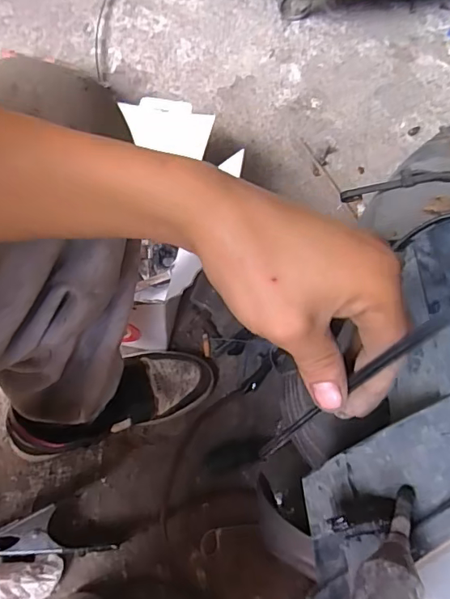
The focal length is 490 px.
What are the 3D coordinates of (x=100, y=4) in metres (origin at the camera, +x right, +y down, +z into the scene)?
(-0.258, -0.614, 1.038)

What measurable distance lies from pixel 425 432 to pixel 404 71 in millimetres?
952

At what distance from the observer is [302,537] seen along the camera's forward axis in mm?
456

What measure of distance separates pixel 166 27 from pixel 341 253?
3.335 feet

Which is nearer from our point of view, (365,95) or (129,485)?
(129,485)

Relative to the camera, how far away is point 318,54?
1.034 m

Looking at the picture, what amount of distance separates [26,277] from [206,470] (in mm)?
435

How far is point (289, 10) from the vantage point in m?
1.037

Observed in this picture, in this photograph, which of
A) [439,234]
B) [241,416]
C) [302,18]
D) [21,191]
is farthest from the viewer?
[302,18]

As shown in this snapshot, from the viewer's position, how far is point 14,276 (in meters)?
0.306

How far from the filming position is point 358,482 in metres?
0.312

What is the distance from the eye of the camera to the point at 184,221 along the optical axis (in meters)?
0.216

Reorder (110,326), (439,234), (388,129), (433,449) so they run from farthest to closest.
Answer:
(388,129) → (110,326) → (439,234) → (433,449)

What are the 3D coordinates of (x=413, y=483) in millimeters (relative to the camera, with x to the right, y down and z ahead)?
(112, 110, 293)

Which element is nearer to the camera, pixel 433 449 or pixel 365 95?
pixel 433 449

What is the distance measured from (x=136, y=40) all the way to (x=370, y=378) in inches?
39.11

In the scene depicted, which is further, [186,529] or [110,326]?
[186,529]

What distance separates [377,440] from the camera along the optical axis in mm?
313

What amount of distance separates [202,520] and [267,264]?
525 mm

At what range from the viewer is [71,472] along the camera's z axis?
651mm

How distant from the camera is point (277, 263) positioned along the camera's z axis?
0.687 feet

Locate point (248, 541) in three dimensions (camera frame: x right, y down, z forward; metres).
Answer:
(0.031, 0.310, 0.626)

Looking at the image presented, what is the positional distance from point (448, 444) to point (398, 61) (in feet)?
3.223
